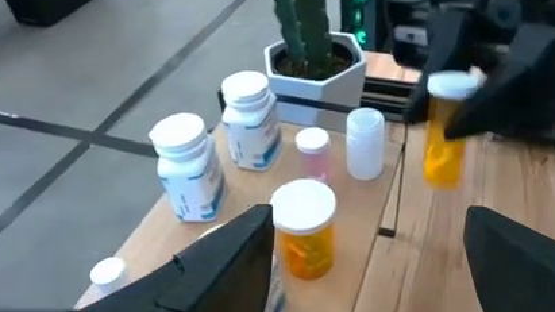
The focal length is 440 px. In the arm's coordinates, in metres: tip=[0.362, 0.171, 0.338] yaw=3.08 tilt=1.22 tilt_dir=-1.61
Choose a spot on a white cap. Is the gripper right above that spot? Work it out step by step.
White cap: at (450, 84)
Spot straight below the gripper: below the picture
Error right in the picture ≈ 0.045 m
Error up in the picture ≈ 0.125 m
Picture right, in the arm's axes = (cos(yaw), sin(yaw)) = (cos(3.08), sin(3.08)) = (-0.998, 0.062)
Picture up, in the arm's axes = (-sin(yaw), cos(yaw)) = (-0.062, -0.998)
Move = error right · picture right + error up · picture up = 0.045 · (-0.998, 0.062) + 0.125 · (-0.062, -0.998) = (-0.053, -0.122) m
Target = tip + move = (0.362, 0.171) + (-0.053, -0.122) = (0.309, 0.049) m
Length of the move = √((-0.053)² + (-0.122)²) = 0.133 m
Lined up (within 0.02 m)? 0.133 ≥ 0.02, so no
